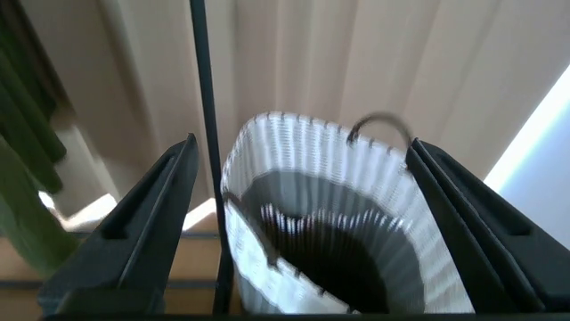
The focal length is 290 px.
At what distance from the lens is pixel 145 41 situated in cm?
61.6

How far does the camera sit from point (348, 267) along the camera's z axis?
0.702 meters

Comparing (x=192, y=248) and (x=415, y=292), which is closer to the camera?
(x=415, y=292)

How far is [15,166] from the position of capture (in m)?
0.422

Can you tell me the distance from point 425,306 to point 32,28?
86.3cm

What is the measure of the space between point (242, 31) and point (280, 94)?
0.503 feet

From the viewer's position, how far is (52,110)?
25.06 inches

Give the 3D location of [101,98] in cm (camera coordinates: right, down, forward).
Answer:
(-42.7, -14.3, 67.2)

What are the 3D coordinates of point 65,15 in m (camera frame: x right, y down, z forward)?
(-0.428, -0.281, 0.559)

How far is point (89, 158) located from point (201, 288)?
44.9 cm

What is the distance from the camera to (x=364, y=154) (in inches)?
22.90

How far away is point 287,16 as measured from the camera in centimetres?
58.3

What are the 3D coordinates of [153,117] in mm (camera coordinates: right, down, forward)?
(-335, -108, 740)

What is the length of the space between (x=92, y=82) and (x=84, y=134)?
0.471 ft

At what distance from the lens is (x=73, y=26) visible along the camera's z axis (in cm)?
57.2

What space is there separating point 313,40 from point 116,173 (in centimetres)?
63.9

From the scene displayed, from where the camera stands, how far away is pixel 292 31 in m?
0.602

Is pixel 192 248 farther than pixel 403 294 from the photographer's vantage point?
Yes

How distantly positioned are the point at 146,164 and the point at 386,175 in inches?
25.44

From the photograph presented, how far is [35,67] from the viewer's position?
1.900 feet

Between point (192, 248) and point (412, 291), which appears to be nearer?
point (412, 291)
